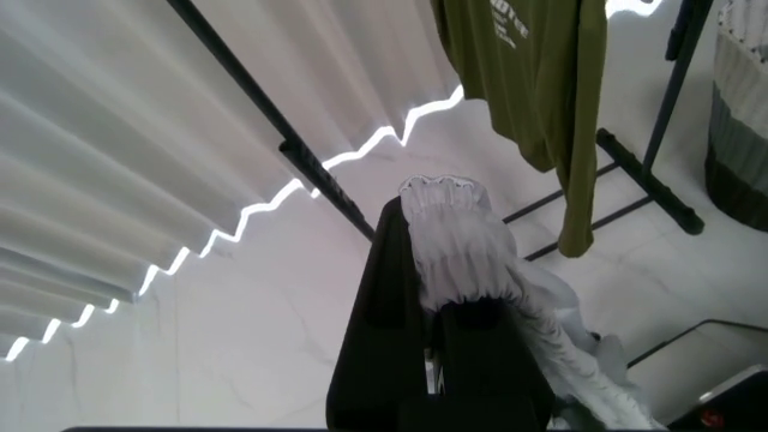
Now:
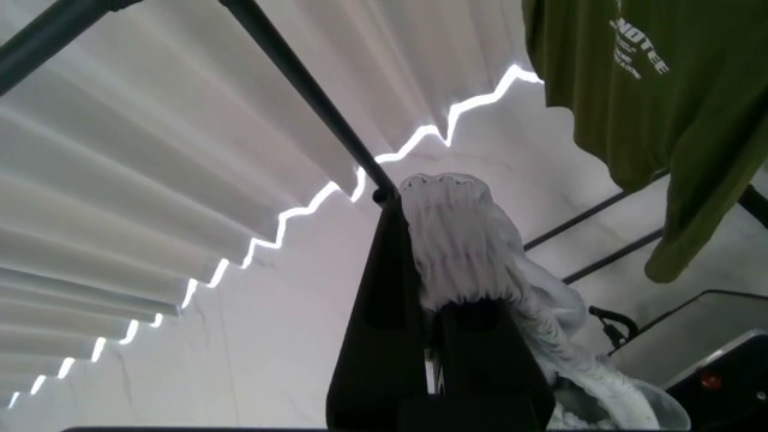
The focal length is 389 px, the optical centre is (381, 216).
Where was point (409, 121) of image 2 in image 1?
[368, 122]
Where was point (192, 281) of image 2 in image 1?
[152, 268]
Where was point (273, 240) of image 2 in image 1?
[232, 233]
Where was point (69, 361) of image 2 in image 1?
[21, 342]
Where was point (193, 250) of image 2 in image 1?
[153, 235]
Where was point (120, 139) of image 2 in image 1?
[81, 113]
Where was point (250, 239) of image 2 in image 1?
[211, 230]
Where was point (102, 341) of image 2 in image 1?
[56, 323]
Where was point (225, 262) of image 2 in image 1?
[185, 250]
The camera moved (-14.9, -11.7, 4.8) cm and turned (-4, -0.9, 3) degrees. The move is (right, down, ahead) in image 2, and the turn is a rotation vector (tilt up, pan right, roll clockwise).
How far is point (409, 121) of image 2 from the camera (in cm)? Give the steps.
Same point in image 1: (368, 122)
Lens distortion: small
Without the rotation = (368, 122) rotated by (4, 0.9, -3) degrees = (368, 93)
Disparity in x = 368 − 409 = -41 px
Pixels from centre = 368 − 381 = -13 px
Depth = (focal length × move right − pixels from centre × move ahead) ÷ disparity = (389 × (-14.9) − (-13) × 4.8) ÷ (-41) = (-5796.1 − (-62.4)) ÷ (-41) = -5733.7 ÷ (-41) = 139.8 cm
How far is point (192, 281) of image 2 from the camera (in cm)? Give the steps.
Same point in image 1: (152, 268)
Lens distortion: small
Without the rotation = (152, 268) rotated by (4, 0.9, -3) degrees = (164, 252)
Disparity in y = 252 − 281 = -29 px
Pixels from centre = 252 − 216 = 36 px
Depth = (focal length × move down − pixels from centre × move ahead) ÷ disparity = (389 × (-11.7) − 36 × 4.8) ÷ (-29) = (-4551.3 − 172.8) ÷ (-29) = -4724.1 ÷ (-29) = 162.9 cm
